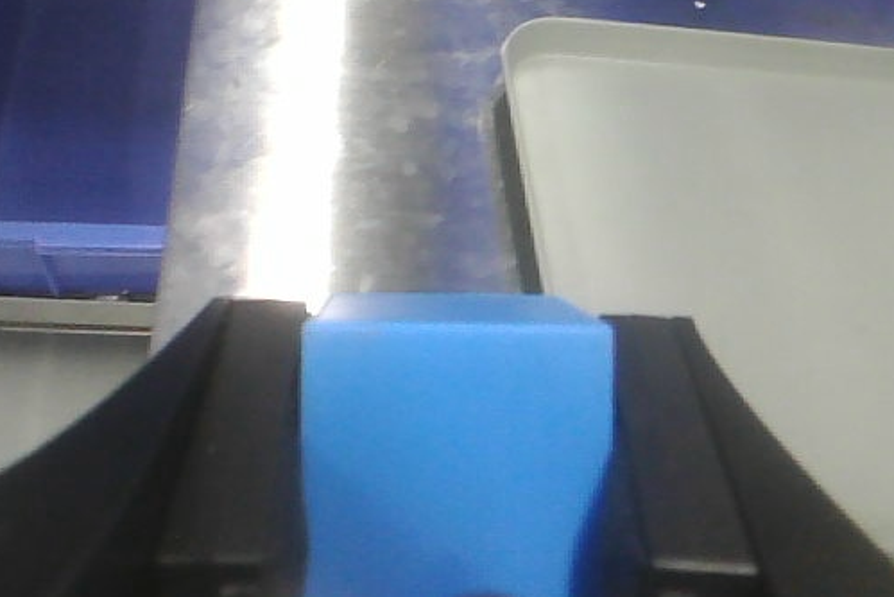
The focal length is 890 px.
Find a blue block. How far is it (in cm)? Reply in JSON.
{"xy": [457, 411], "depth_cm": 9.3}
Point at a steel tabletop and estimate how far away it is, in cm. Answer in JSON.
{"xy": [359, 94], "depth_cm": 38.2}
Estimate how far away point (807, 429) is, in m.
0.322
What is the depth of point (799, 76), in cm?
44.3
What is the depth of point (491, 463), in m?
0.093
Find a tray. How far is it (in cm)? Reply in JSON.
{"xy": [771, 275], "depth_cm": 36.1}
